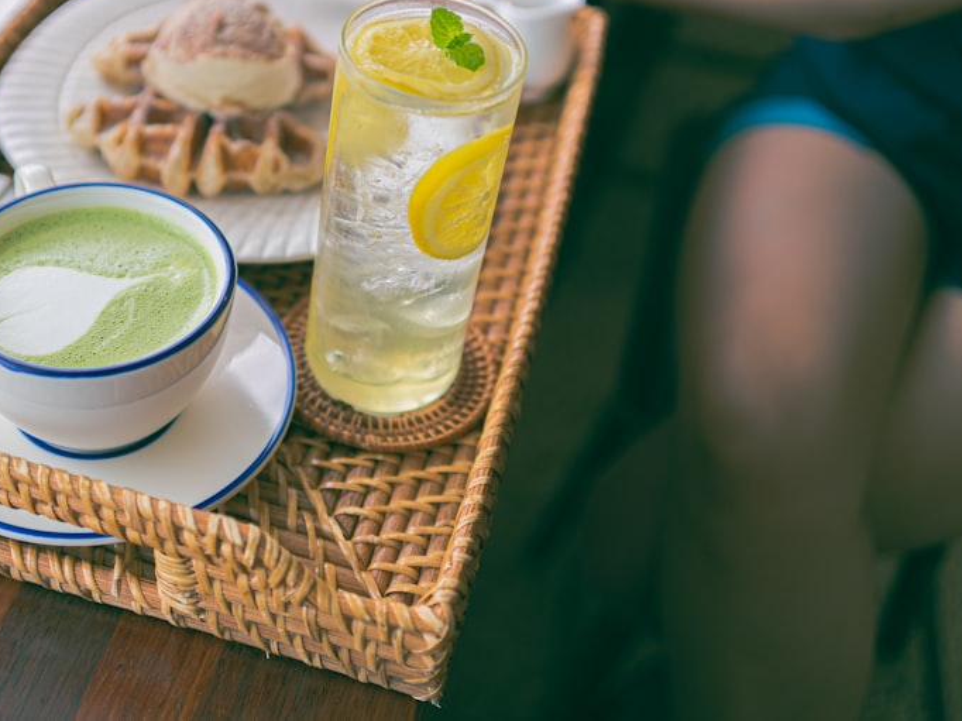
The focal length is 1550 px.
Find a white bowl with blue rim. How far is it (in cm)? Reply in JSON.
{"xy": [88, 387], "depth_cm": 50.4}
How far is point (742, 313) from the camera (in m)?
0.783
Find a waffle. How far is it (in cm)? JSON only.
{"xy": [198, 144], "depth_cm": 69.4}
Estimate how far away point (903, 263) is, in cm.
79.6
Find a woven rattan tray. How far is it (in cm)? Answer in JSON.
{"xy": [306, 507], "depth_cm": 57.0}
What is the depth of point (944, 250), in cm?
82.5
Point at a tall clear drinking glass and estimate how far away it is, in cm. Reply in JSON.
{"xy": [408, 196], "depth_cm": 54.7}
